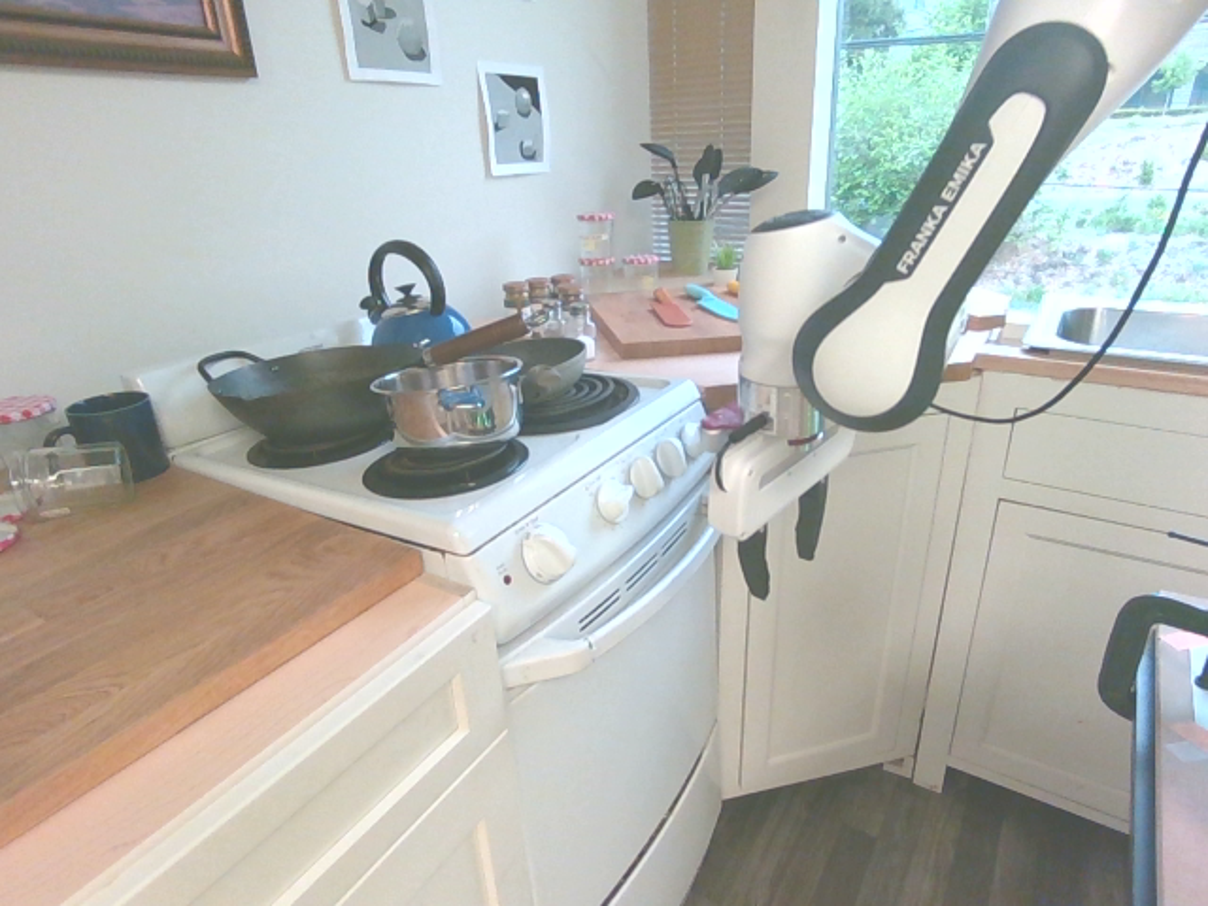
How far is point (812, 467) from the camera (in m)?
0.703
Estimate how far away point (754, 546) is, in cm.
68.7
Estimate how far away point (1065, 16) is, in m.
0.407
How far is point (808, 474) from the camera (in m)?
0.701
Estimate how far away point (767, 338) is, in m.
0.607
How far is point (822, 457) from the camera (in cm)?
71.2
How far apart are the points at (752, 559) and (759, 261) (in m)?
0.277
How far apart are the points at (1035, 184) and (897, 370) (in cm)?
12.8
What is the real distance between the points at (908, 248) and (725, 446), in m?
0.215
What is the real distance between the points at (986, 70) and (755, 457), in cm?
31.2
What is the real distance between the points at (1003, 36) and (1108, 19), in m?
0.050
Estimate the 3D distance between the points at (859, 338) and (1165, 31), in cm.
22.5
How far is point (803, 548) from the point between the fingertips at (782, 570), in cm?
4.0
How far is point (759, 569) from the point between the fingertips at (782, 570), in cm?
6.6
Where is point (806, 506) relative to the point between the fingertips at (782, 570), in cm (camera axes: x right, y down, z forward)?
2.4, -6.6, -0.3
